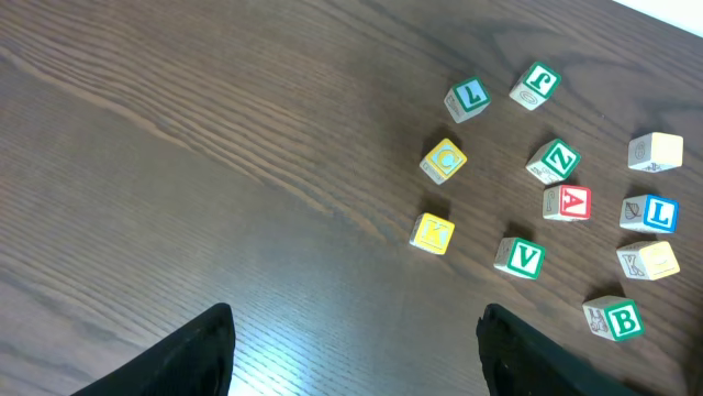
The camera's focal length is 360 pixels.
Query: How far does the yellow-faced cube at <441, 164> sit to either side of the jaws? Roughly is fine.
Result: Right: 0.08m.
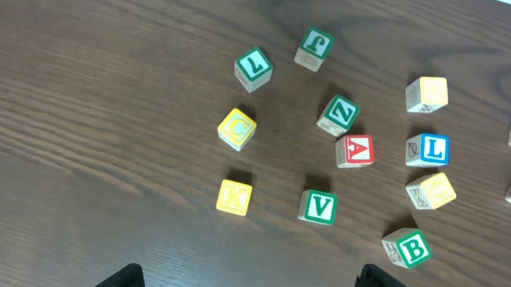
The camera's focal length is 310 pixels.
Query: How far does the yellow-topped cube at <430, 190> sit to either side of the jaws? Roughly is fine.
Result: Right: 0.19m.
